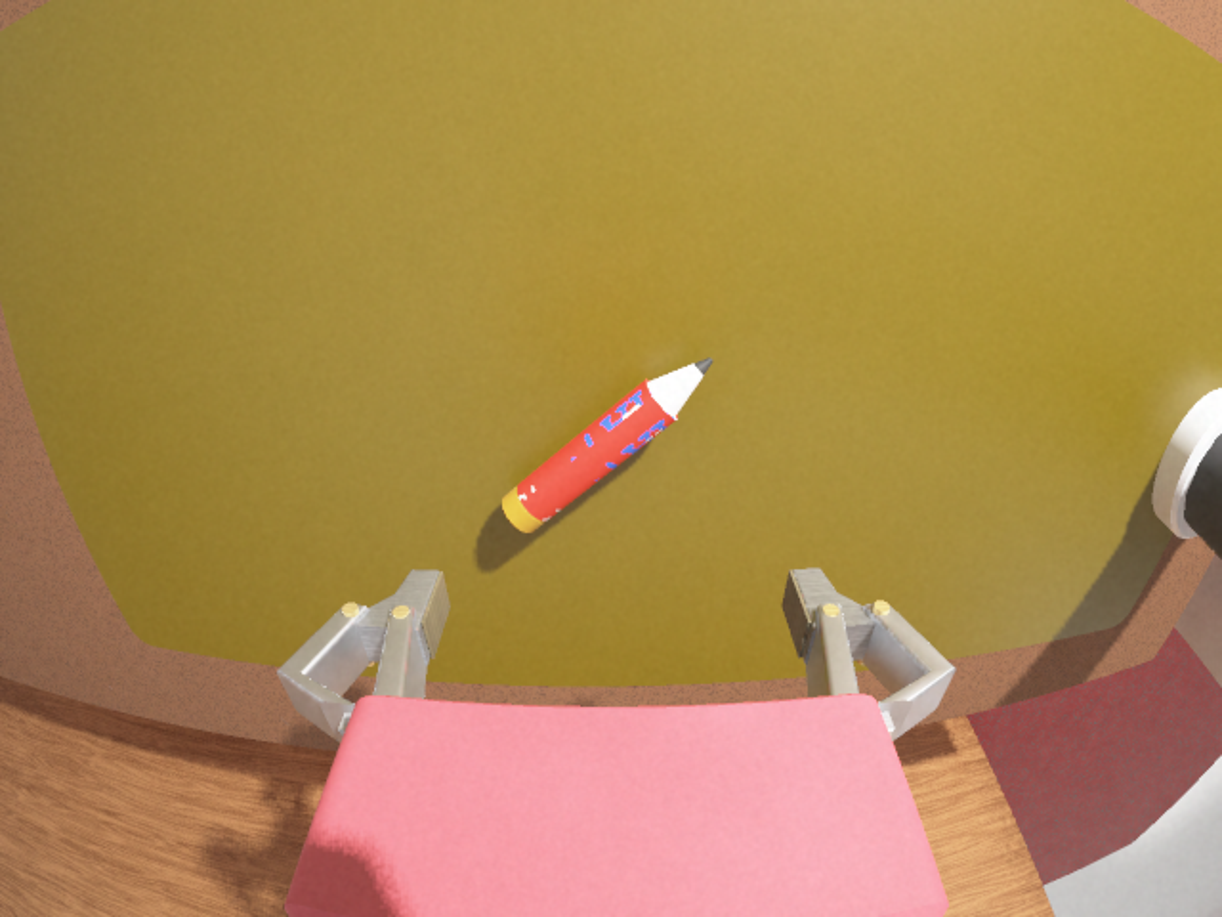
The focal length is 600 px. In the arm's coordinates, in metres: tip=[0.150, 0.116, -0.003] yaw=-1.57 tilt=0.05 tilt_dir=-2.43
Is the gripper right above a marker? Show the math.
Marker: at (600, 447)
Where the gripper would land: (610, 481)
Error right in the image ≈ -0.004 m
Error up in the image ≈ 0.024 m
Image right, in the arm's axes = (cos(yaw), sin(yaw)) = (cos(-1.57), sin(-1.57)) = (0.001, -1.000)
Image up, in the arm's axes = (-sin(yaw), cos(yaw)) = (1.000, 0.001)
Move = error right × image right + error up × image up = -0.004 × (0.001, -1.000) + 0.024 × (1.000, 0.001) = (0.024, 0.004) m
Goal = tip + move = (0.150, 0.116) + (0.024, 0.004) = (0.174, 0.120) m
Length of the move = √(0.024² + 0.004²) = 0.024 m
Lined up (within 0.02 m)? 0.024 ≥ 0.02, so no
